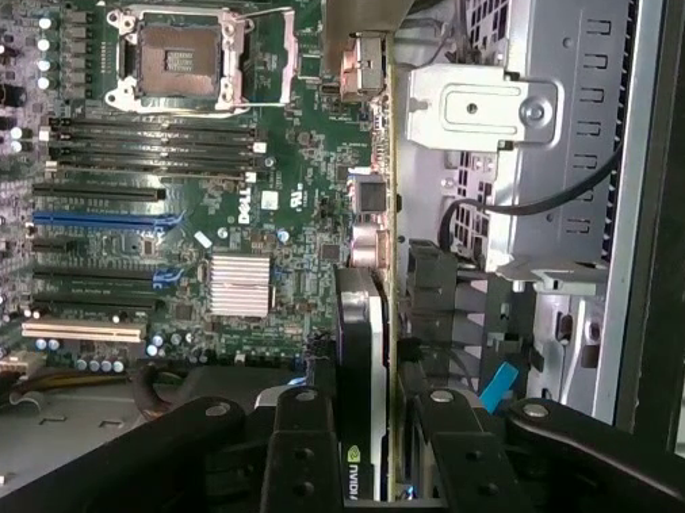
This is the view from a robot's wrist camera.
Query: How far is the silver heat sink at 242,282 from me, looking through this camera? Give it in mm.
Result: 384 millimetres
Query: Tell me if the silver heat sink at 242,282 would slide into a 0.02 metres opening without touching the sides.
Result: no
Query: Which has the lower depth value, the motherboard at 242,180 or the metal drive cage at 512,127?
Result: the metal drive cage
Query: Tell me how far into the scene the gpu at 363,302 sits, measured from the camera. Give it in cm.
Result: 13.9 centimetres
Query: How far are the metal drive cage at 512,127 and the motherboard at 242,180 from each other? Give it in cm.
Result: 17.1 centimetres
